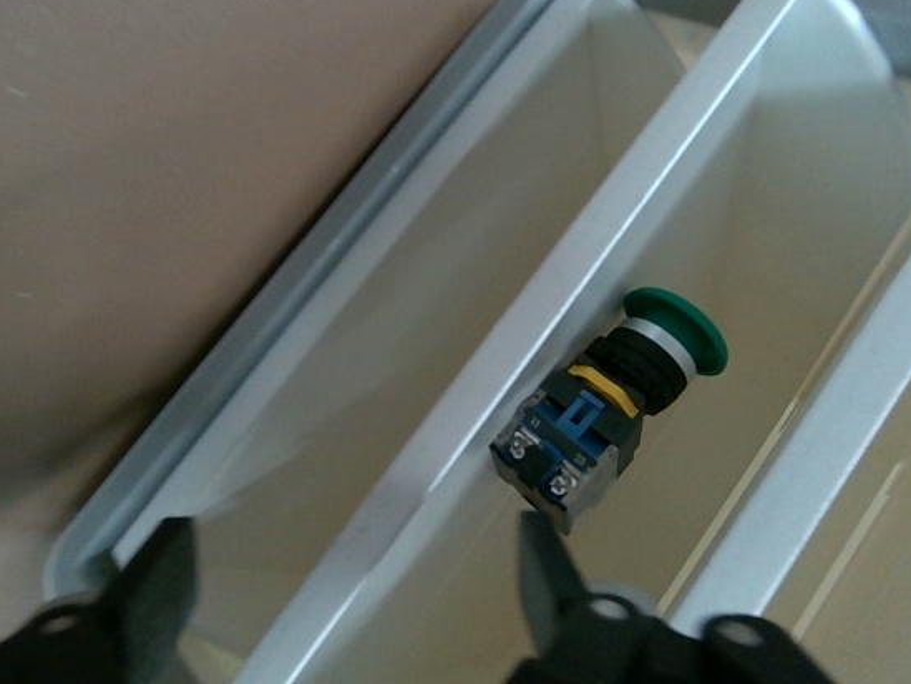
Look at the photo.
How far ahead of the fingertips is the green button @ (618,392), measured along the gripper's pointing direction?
2.1 centimeters.
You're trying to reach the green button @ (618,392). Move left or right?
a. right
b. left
a.
